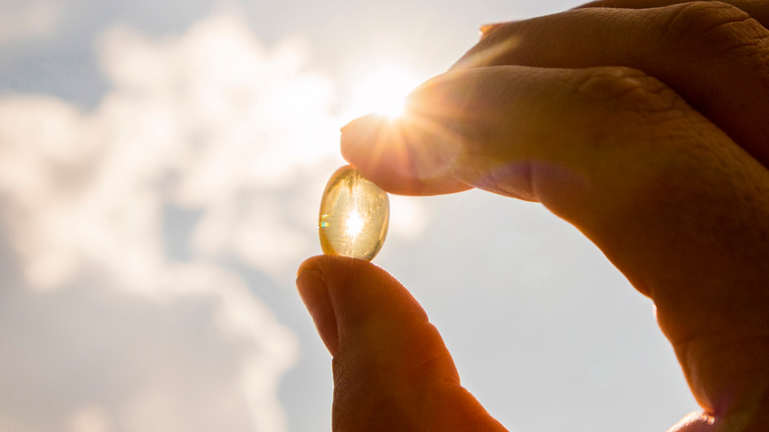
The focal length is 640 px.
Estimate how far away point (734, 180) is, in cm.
5.3
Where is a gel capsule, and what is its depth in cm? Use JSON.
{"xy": [353, 215], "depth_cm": 8.7}
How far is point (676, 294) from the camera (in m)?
0.052
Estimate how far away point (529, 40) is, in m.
0.074
